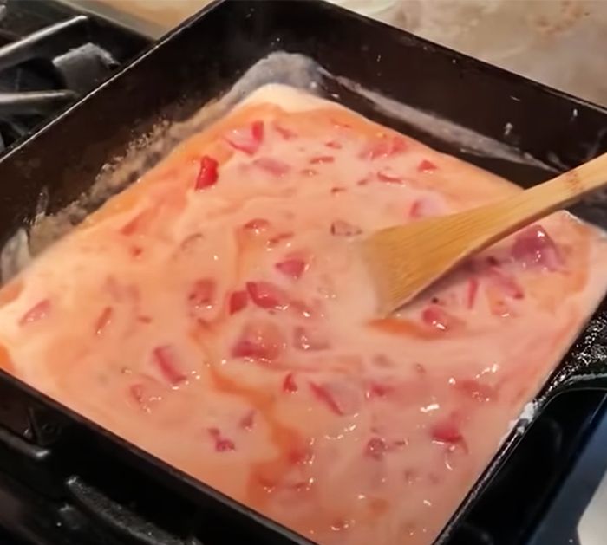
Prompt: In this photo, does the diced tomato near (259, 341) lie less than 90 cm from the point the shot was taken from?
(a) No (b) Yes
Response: (b) Yes

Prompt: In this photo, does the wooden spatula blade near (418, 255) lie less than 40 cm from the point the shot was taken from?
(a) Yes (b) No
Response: (b) No

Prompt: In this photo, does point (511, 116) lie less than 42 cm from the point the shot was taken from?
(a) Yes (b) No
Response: (b) No

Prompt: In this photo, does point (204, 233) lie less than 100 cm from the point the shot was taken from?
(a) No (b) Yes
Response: (b) Yes

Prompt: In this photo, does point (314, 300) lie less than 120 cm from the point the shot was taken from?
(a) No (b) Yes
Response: (b) Yes

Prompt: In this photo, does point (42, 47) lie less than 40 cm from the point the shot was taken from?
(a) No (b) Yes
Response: (a) No

